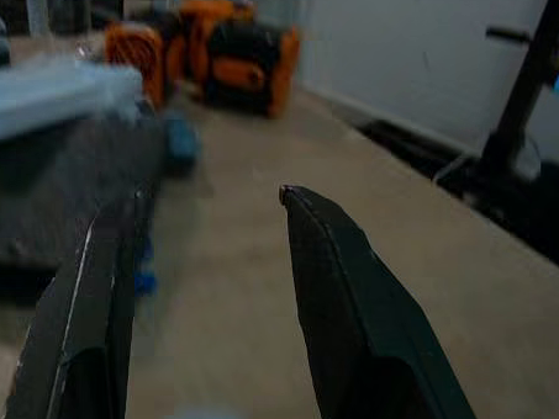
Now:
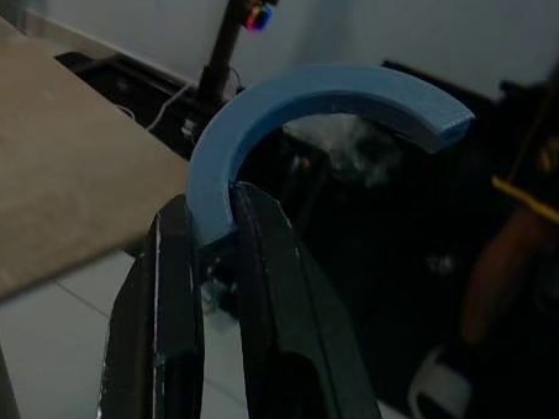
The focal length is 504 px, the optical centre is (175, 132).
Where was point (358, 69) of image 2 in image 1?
out of view
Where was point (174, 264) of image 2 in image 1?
on the gripper
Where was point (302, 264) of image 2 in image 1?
on the gripper
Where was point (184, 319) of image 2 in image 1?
on the gripper
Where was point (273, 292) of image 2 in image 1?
on the gripper
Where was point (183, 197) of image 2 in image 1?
on the gripper
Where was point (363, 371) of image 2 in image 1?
on the gripper
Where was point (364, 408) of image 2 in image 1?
on the gripper
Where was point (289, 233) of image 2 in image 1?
on the gripper
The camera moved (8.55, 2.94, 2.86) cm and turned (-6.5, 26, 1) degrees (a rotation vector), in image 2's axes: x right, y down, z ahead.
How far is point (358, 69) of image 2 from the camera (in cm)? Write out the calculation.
Same point in image 1: out of view, so can't triangulate
Depth ≈ 11.3 cm
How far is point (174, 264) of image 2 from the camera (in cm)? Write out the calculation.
Same point in image 1: it moves with the camera, so can't triangulate
Depth ≈ 7.9 cm
